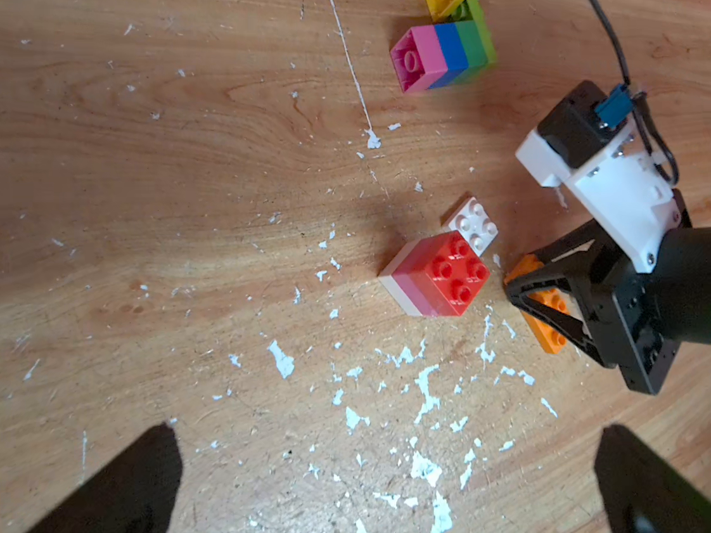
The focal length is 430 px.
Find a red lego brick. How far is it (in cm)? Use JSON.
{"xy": [439, 274], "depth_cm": 21.8}
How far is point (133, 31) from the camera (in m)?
0.232
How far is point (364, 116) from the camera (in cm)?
28.7
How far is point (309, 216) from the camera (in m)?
0.257
